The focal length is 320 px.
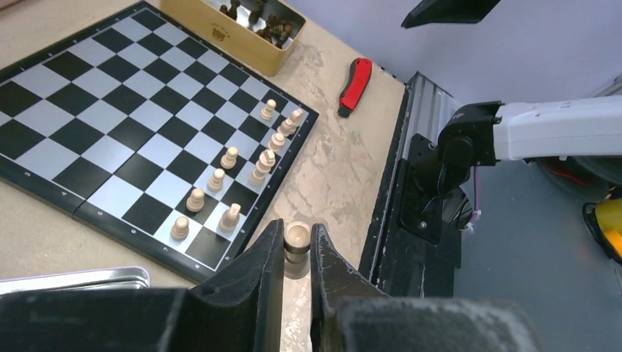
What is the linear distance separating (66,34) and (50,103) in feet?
0.384

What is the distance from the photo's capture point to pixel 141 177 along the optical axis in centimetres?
30.5

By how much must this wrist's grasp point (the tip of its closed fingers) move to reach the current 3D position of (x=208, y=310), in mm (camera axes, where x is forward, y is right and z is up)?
(-108, -6, 7)

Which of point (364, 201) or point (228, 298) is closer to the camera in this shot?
point (228, 298)

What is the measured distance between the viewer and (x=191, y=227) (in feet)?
0.994

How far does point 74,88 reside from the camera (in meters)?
0.319

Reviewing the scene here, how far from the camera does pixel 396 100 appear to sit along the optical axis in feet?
1.989

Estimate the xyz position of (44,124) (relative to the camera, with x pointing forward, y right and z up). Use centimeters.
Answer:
(29.0, -25.1, 4.9)

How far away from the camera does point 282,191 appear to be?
38.9 cm

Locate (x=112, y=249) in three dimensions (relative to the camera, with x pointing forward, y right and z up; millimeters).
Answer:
(278, -179, -64)

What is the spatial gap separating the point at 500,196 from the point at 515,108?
25.6 cm

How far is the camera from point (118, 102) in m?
0.333

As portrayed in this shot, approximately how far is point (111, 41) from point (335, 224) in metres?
0.344

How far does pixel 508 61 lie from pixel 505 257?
381 millimetres

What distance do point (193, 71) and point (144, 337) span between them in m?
0.421

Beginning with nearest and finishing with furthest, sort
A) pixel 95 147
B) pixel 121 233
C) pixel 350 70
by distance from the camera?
pixel 121 233 → pixel 95 147 → pixel 350 70

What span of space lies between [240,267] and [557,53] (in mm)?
725

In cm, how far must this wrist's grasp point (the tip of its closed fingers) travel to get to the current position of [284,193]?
24.2

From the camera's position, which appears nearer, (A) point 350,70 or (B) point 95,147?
(B) point 95,147

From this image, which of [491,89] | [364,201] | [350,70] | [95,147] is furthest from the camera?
[491,89]

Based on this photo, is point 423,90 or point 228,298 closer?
point 228,298

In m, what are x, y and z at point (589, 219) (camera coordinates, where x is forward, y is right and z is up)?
(0.671, 0.588, -0.091)

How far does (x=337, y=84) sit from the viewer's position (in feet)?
1.795

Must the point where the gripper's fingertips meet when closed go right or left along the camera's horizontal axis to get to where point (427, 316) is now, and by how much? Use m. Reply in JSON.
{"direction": "right", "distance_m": 0.019}

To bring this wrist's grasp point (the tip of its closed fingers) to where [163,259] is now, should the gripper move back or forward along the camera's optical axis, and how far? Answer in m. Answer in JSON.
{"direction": "forward", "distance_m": 0.131}

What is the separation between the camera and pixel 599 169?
2.025 ft

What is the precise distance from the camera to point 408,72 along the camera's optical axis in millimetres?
695
